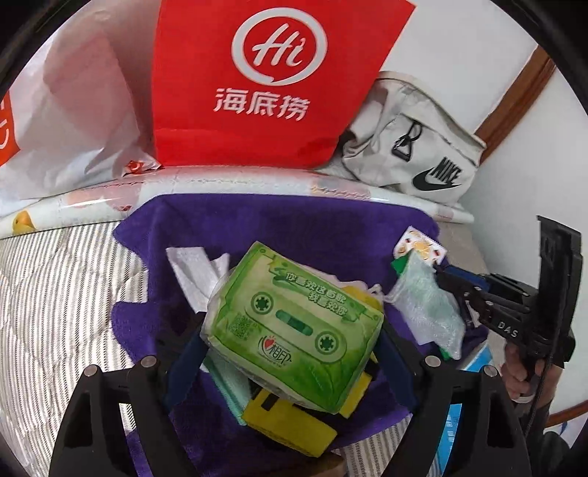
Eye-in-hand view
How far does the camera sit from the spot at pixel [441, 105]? Close to 8.7 in.
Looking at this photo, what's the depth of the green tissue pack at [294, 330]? The green tissue pack at [294, 330] sits about 3.5 in away.
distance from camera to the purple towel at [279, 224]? It's about 8.3 in away.
